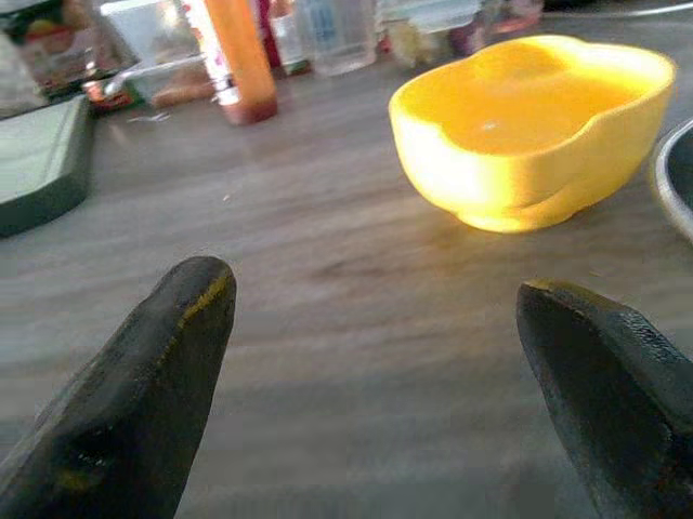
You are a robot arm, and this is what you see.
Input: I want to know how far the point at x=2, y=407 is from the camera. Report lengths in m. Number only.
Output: 0.173
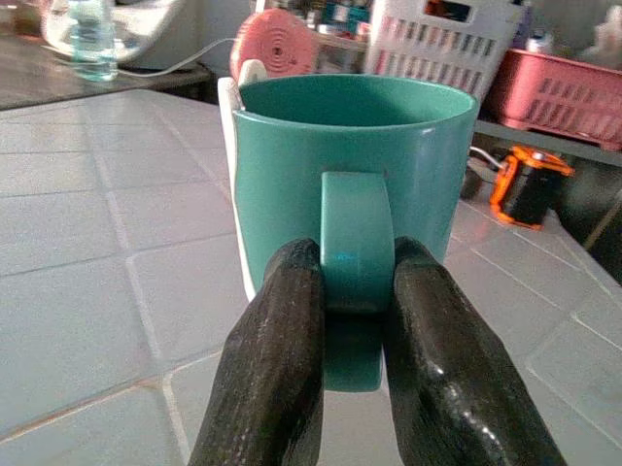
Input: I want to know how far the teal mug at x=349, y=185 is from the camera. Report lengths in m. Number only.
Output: 0.093
